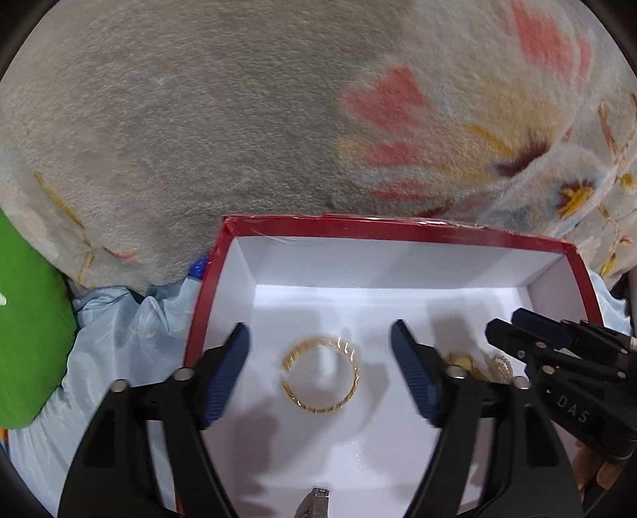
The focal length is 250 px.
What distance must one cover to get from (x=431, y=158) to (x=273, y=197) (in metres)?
0.105

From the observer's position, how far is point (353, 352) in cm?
18.5

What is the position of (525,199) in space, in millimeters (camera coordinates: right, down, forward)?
(189, -54, 161)

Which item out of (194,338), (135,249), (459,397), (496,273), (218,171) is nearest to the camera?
(459,397)

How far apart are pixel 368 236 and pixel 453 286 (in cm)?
12.1

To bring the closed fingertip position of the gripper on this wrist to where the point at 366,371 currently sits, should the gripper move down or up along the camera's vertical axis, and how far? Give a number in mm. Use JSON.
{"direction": "down", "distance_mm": 54}

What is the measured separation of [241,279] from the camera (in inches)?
6.85

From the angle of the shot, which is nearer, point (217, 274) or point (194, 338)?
point (194, 338)

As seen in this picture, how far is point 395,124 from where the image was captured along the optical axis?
4.42 inches

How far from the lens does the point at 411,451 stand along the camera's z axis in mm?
137

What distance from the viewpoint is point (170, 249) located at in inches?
7.00

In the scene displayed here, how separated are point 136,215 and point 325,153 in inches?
5.48

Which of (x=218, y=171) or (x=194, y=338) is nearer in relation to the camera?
(x=194, y=338)

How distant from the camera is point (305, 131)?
0.384ft

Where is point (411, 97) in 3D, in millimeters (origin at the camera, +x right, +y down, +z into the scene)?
(47, -80, 97)

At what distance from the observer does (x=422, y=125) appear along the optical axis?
111mm

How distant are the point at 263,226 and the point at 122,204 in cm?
10.7

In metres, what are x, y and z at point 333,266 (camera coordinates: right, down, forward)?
(0.011, 0.006, 0.188)

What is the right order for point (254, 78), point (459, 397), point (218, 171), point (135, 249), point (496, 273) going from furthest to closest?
point (496, 273) → point (135, 249) → point (218, 171) → point (254, 78) → point (459, 397)

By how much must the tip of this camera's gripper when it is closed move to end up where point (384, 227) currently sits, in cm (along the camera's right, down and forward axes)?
(4.2, -5.4, 2.0)

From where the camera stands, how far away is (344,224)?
150 mm

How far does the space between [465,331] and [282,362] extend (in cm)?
16.7

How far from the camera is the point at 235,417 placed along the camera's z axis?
14.6 centimetres

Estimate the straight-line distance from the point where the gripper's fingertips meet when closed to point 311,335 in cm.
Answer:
6.9

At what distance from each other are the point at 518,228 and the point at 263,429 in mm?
302

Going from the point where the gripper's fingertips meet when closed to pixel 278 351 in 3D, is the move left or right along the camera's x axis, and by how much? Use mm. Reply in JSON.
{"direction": "left", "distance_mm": 32}
